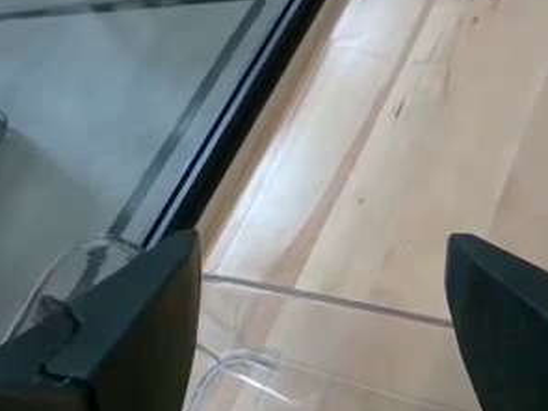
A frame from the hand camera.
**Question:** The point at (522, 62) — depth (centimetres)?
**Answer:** 32.0 centimeters.

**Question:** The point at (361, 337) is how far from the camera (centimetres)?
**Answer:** 28.7 centimeters.

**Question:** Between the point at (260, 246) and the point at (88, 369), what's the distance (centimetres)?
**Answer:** 28.9 centimeters.

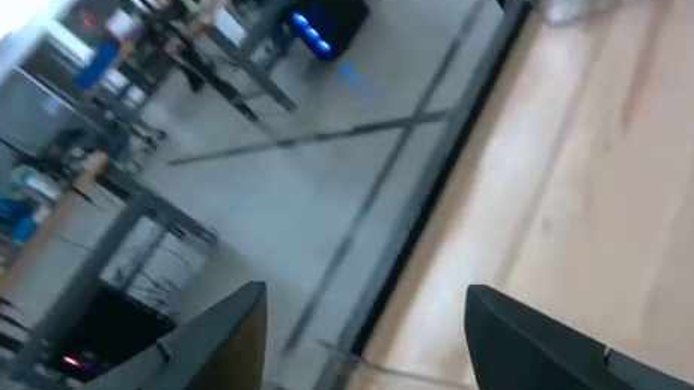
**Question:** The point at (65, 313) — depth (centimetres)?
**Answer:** 248.1 centimeters.

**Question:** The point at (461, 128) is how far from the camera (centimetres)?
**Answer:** 46.5 centimeters.

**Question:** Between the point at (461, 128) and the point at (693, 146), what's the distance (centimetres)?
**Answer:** 19.2 centimeters.

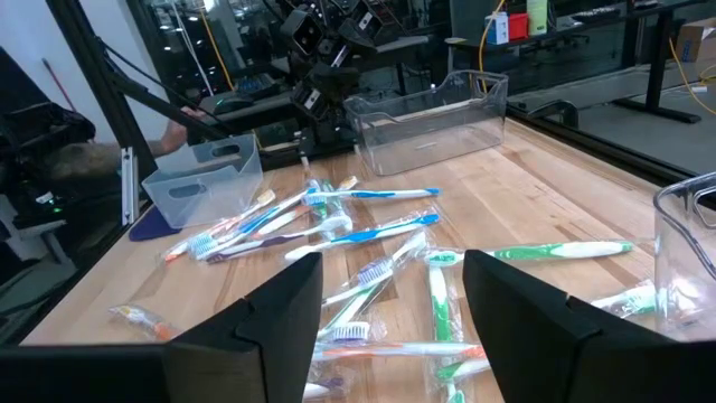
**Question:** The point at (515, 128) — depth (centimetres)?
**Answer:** 67.5 centimeters.

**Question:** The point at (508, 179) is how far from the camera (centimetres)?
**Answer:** 49.5 centimeters.

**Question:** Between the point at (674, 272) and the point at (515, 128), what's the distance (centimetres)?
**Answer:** 50.1 centimeters.

